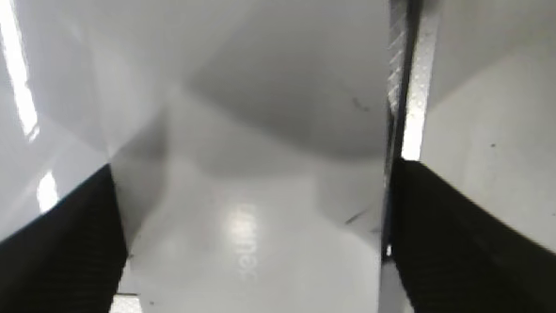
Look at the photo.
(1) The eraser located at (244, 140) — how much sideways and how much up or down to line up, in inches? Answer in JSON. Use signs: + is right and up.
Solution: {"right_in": -0.1, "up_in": 0.9}
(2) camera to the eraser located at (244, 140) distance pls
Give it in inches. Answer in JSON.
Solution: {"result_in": 3.9}
